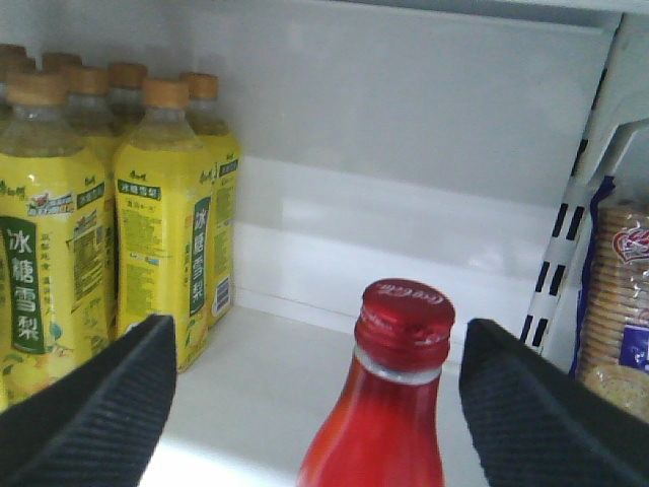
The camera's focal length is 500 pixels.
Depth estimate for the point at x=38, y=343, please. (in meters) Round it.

0.31 m

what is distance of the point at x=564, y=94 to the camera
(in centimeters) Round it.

36 cm

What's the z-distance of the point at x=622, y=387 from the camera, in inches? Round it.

12 in

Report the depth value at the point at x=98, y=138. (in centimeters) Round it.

34 cm

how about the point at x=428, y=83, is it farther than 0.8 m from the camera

no

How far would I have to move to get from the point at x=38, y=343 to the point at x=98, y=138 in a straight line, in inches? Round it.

5 in

